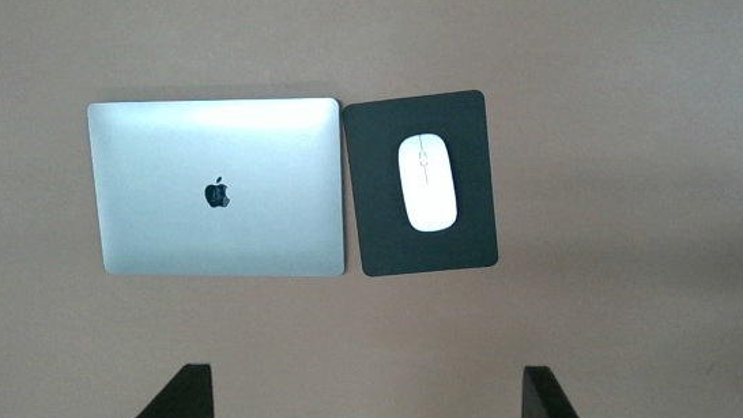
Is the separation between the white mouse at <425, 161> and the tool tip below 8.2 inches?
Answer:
no
